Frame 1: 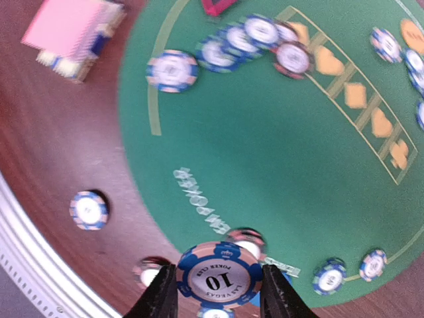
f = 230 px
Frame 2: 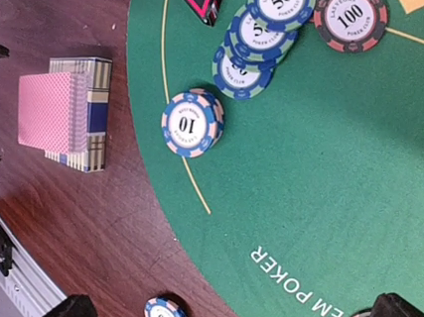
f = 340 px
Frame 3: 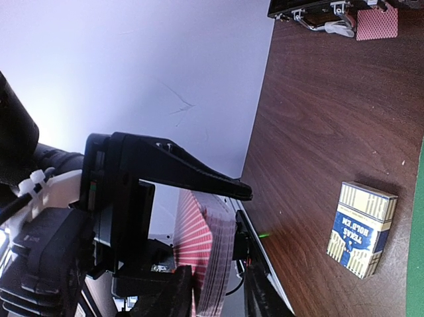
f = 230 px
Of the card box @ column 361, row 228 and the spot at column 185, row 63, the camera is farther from the spot at column 185, row 63.
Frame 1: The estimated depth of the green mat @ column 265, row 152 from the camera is 200 mm.
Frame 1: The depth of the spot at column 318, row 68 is 197 mm.
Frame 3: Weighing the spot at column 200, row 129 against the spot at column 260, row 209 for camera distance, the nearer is the spot at column 260, row 209.
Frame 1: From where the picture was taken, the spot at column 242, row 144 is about 200 mm away.
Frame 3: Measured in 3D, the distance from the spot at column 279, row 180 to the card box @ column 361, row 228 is 214 mm.
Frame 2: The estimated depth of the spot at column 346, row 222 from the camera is 176 mm.
